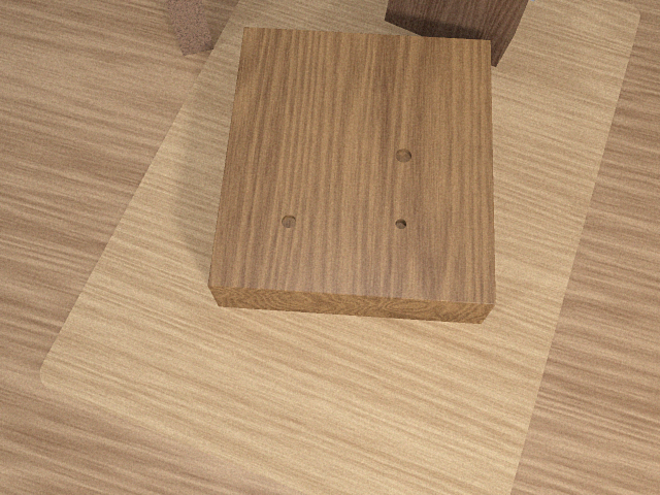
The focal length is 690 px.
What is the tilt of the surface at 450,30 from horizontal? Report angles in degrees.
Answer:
75
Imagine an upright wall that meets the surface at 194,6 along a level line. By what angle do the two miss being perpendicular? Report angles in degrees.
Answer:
90
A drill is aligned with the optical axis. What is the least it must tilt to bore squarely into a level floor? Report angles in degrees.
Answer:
22
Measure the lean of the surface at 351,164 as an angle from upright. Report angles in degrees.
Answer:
90
